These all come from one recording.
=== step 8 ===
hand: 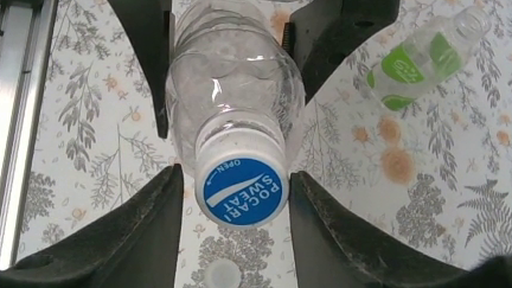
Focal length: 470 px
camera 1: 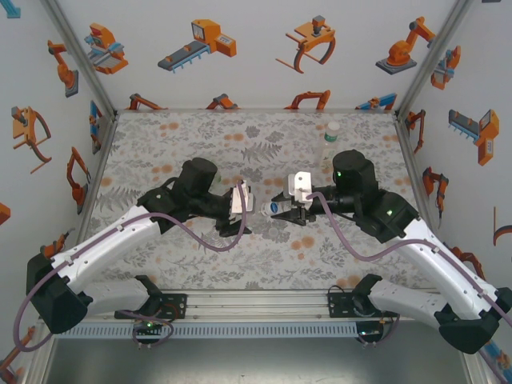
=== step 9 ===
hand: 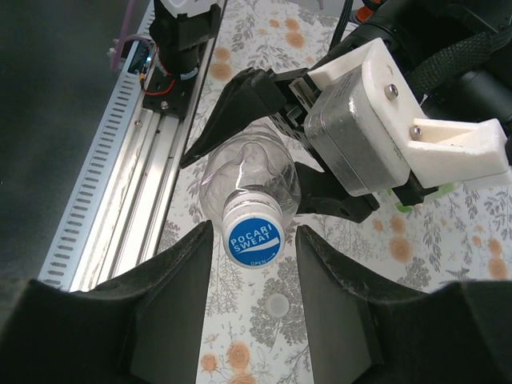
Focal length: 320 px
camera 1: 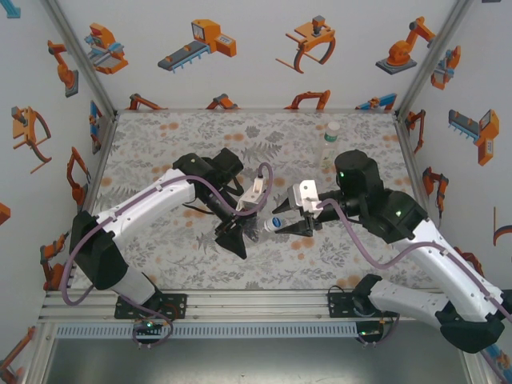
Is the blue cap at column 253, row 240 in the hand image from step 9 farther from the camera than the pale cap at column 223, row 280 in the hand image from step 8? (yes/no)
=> no
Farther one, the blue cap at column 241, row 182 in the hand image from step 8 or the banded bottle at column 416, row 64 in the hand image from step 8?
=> banded bottle
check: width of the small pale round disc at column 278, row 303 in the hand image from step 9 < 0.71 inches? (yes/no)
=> no
